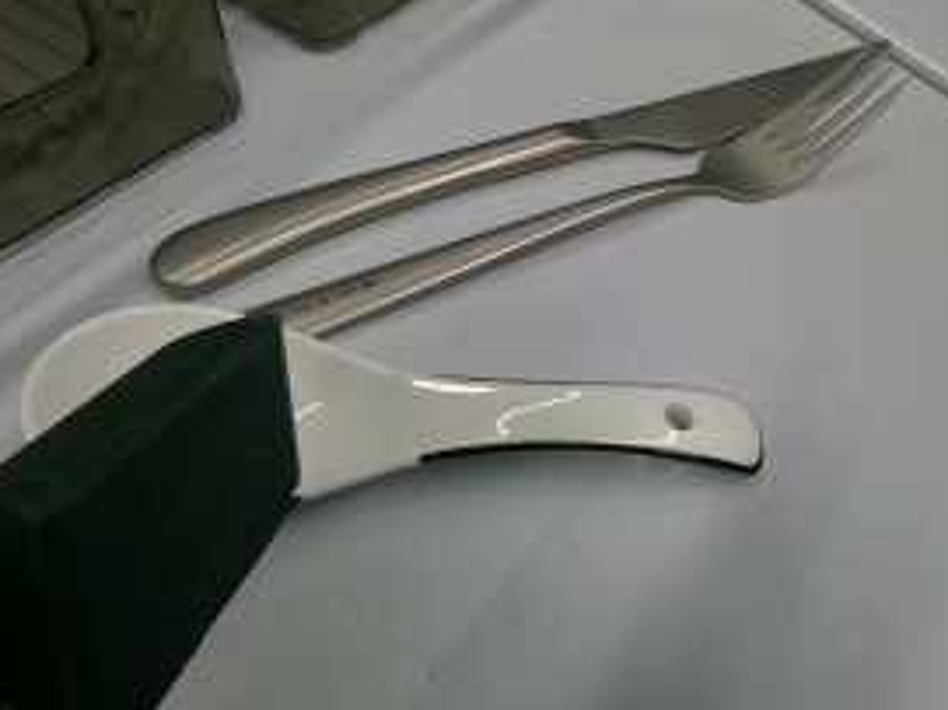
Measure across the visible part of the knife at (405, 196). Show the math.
True size ≈ 20.3 cm
Edge pixels: (152, 270), (827, 75)
Apparent size = √((827 − 152)² + (270 − 75)²) = 703 px
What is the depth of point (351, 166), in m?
0.203
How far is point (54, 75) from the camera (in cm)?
16.2
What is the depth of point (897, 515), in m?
0.154
